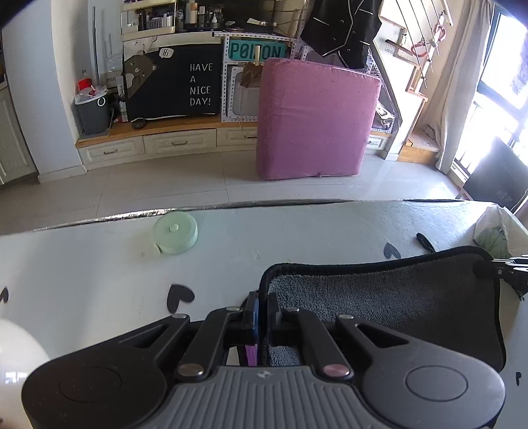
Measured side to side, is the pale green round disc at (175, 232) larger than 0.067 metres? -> nope
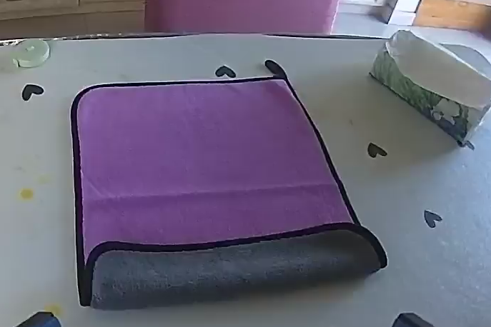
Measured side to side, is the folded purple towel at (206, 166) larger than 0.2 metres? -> yep
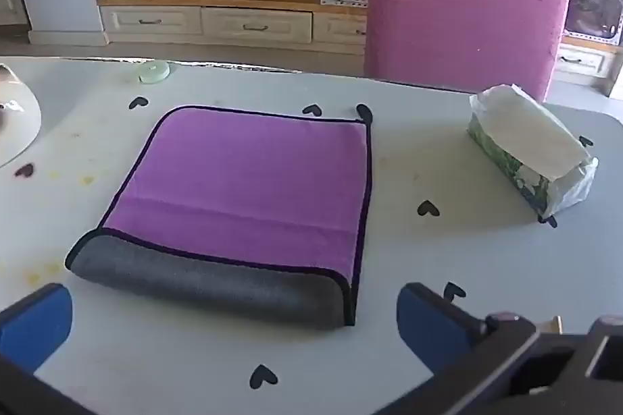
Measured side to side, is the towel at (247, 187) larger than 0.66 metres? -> nope
